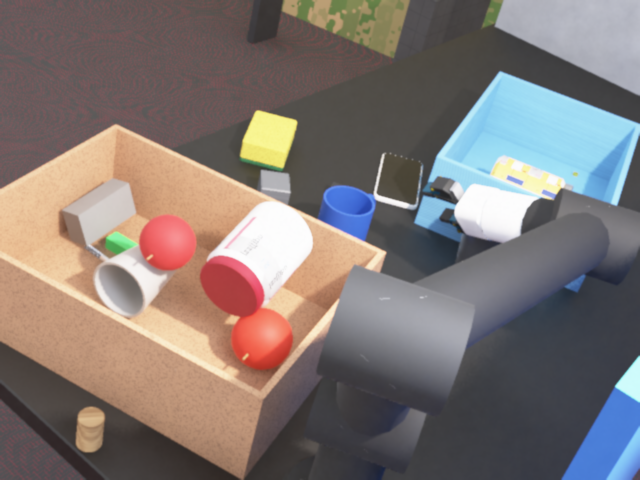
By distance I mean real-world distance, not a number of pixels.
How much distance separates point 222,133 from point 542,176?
51.5cm

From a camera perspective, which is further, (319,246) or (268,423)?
(319,246)

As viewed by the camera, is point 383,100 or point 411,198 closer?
point 411,198

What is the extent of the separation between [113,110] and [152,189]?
2060mm

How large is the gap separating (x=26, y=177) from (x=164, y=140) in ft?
6.713

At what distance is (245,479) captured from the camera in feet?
2.976

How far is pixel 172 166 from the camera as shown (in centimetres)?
115.0

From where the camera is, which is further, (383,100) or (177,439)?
(383,100)

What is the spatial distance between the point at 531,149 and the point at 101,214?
83.6 cm

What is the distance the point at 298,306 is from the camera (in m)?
1.136

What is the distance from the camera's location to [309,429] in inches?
30.30

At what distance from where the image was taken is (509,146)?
5.306 feet

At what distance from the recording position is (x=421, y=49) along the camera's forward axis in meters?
2.656

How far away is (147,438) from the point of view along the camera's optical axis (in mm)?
922

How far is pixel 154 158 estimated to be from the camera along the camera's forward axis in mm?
1158

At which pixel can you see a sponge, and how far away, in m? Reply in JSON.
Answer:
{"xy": [268, 141], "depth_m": 1.382}

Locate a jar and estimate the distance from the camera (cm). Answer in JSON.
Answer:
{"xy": [256, 259], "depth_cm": 97.0}

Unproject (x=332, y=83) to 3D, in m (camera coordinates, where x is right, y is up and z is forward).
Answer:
(0.052, 0.649, 3.683)

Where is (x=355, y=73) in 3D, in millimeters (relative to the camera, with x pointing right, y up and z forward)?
(152, 714, 3807)
